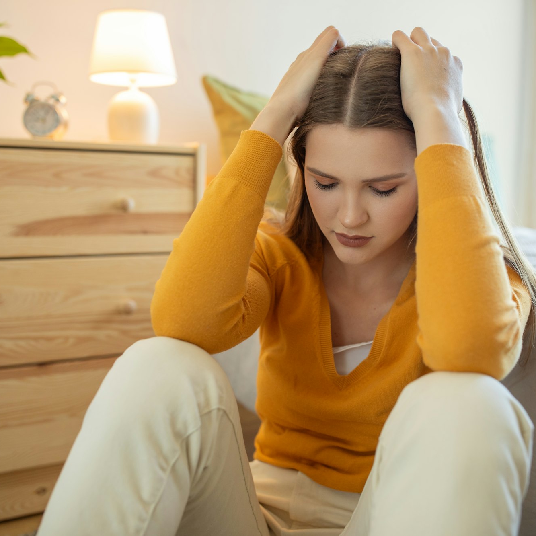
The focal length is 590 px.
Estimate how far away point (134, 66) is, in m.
1.507
